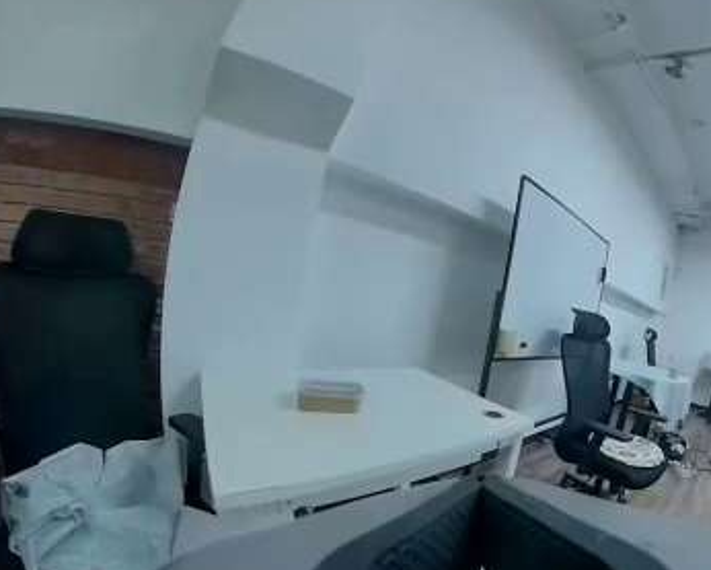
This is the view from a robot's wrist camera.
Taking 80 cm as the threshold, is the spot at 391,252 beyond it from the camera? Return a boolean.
True
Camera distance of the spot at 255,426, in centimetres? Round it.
61 cm or so.
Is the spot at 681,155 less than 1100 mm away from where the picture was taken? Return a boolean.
False
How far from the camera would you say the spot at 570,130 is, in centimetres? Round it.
It's 167 cm away.
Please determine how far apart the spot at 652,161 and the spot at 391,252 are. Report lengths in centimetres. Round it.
Around 348 cm, point to point.
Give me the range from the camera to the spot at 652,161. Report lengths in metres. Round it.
Estimated at 2.36 m.
